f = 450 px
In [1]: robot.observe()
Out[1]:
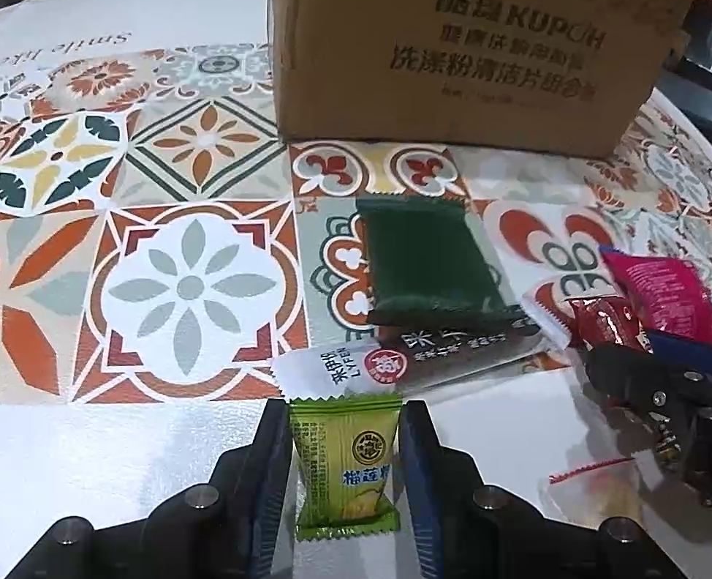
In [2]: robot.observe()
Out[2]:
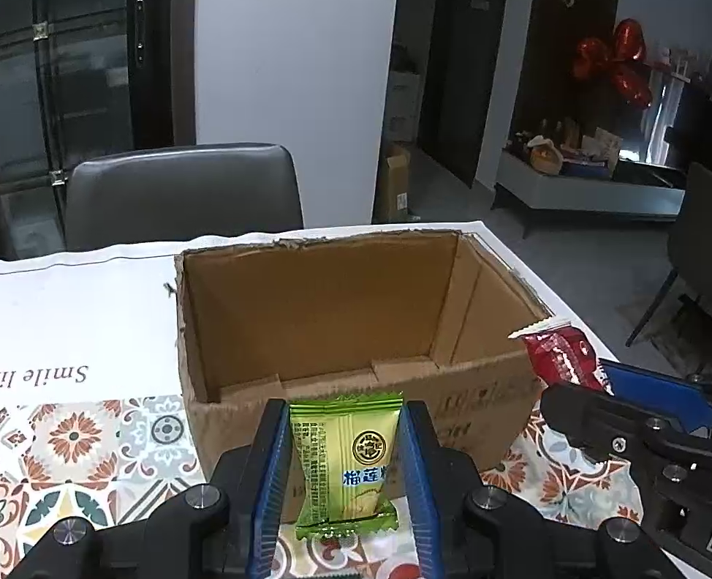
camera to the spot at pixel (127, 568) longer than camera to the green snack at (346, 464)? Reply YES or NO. NO
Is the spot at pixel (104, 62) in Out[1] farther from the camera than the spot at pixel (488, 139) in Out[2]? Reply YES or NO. NO
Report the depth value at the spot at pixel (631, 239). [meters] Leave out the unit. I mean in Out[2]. 2.596
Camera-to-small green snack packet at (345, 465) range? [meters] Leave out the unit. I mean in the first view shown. 0.117
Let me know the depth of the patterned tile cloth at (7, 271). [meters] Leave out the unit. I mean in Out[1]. 0.159
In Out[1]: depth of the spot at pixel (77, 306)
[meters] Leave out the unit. 0.156
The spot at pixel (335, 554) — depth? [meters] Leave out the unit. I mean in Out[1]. 0.121
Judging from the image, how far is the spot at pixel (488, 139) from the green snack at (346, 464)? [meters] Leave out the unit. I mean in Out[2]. 2.864
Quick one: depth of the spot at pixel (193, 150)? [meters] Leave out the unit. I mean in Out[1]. 0.221
